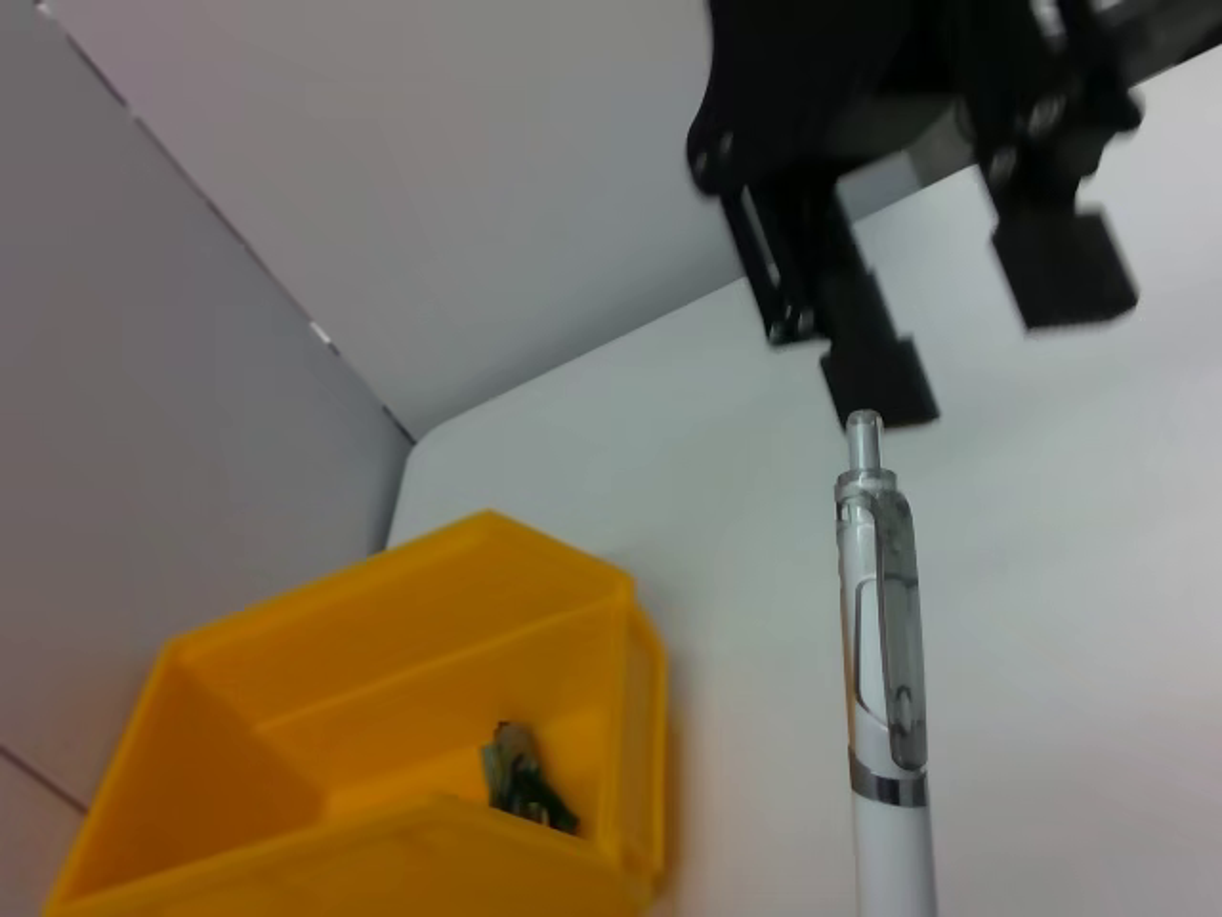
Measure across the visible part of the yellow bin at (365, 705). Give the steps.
Actual size: about 23.6 cm
Opposite edges: (132, 714), (669, 714)
Apparent size = 669 - 132 = 537 px
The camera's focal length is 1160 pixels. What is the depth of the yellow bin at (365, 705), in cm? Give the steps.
Distance from the camera = focal length * actual size / apparent size = 1160 * 23.6 / 537 = 51.0 cm
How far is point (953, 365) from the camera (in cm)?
58.7
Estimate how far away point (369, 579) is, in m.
0.505
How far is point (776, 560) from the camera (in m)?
0.553
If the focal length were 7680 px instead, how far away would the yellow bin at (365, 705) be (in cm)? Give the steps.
Distance from the camera = focal length * actual size / apparent size = 7680 * 23.6 / 537 = 337.5 cm
